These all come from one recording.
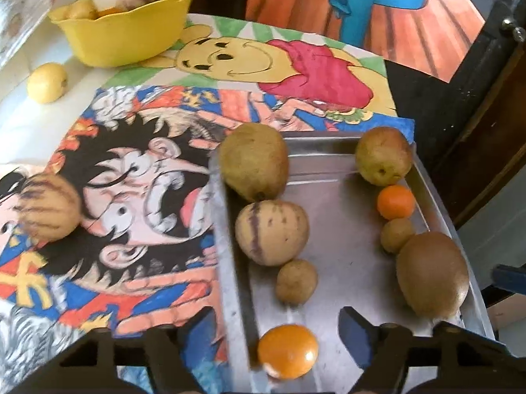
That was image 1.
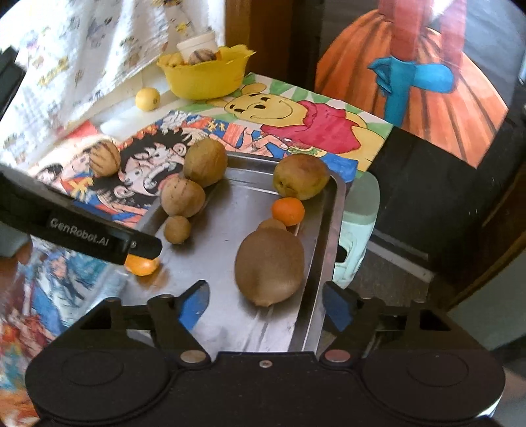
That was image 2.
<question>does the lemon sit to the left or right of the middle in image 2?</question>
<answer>left</answer>
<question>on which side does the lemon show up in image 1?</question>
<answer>left</answer>
